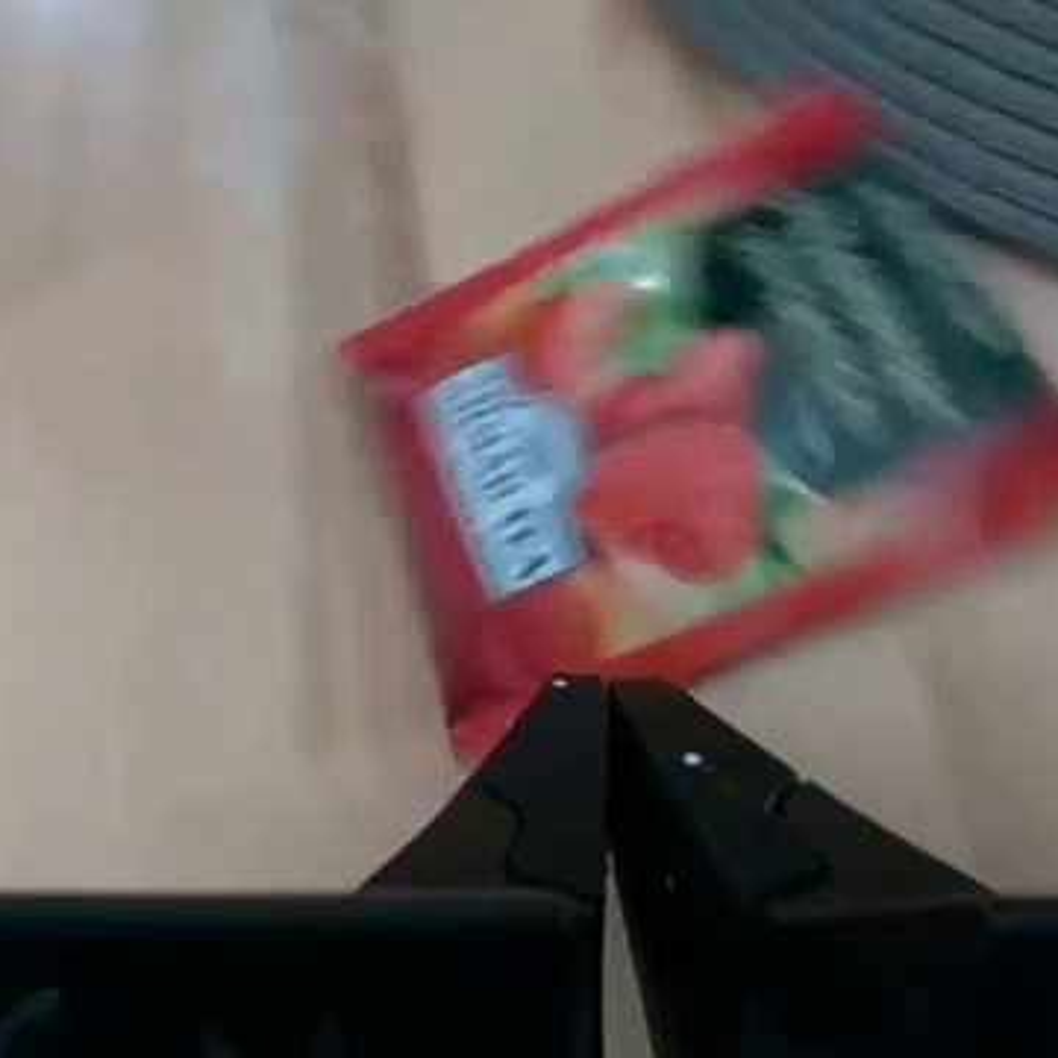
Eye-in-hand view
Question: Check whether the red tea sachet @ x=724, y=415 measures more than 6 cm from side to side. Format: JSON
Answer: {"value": true}

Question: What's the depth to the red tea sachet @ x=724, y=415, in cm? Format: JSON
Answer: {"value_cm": 11.3}

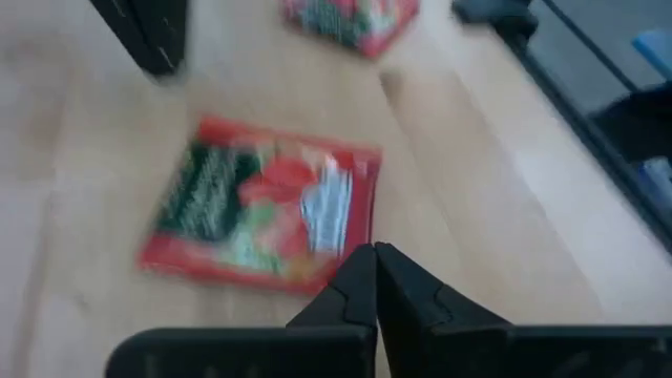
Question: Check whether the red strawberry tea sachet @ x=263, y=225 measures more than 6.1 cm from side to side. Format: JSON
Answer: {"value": true}

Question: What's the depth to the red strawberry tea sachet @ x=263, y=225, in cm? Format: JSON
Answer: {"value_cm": 12.4}

